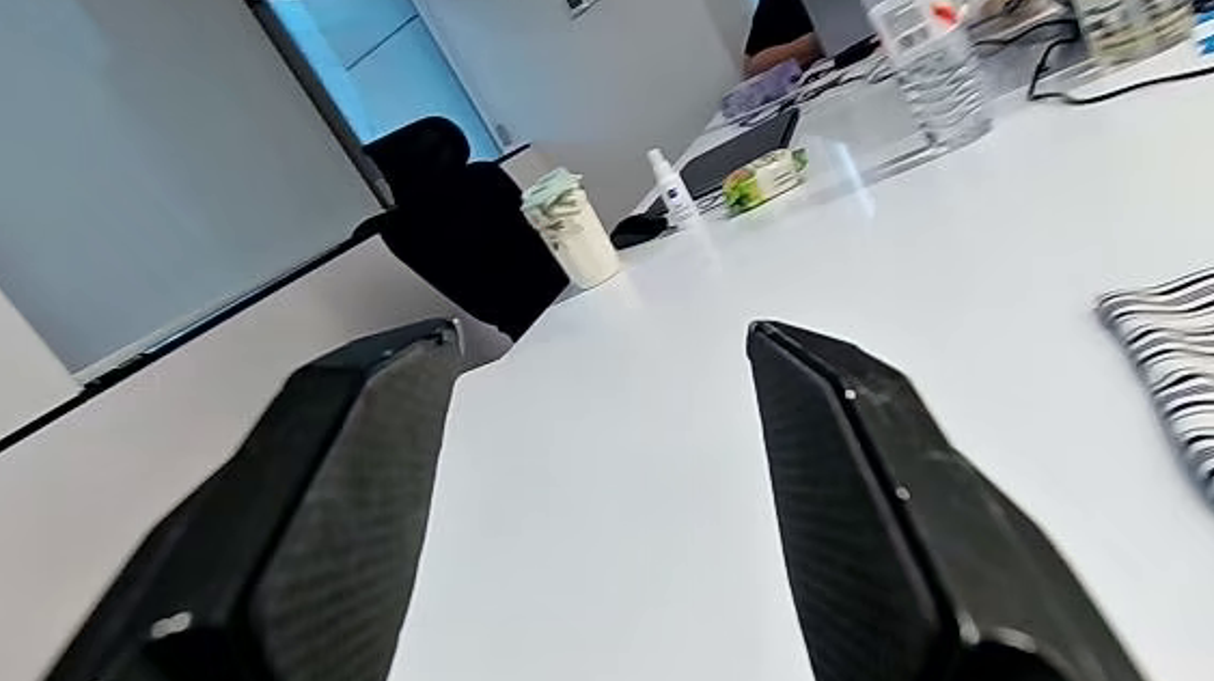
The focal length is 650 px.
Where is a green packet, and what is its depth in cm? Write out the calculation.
Position in the image: (757, 182)
Edge pixels: (723, 201), (806, 159)
Size in the image = √((806 - 723)² + (201 - 159)²) = 93 px
Physical size ≈ 11.5 cm
Distance from the camera = focal length · physical size / size in the image = 650 · 11.5 / 93 = 80.4 cm
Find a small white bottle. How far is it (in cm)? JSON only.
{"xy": [673, 190], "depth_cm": 92.2}
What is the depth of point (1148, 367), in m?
0.276
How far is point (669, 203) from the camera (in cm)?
93.4
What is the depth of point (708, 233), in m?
0.842
